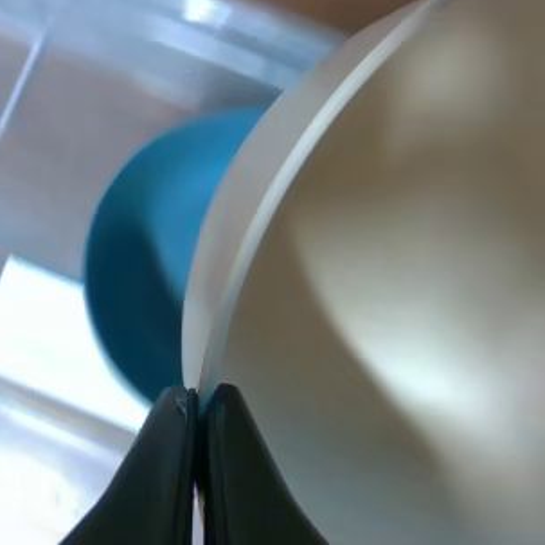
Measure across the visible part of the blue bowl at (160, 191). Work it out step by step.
True size ≈ 13.2 cm
Edges: (117, 367), (190, 123)
Apparent size = √((190 - 117)² + (367 - 123)²) = 255 px
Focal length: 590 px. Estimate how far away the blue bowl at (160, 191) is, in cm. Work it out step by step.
Distance from the camera = focal length · true size / apparent size = 590 · 13.2 / 255 = 30.5 cm
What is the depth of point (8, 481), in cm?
38.2
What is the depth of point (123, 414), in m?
0.381
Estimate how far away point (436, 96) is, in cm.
15.5
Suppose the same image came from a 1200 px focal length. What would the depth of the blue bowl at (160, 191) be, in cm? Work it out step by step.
Distance from the camera = focal length · true size / apparent size = 1200 · 13.2 / 255 = 62.1 cm
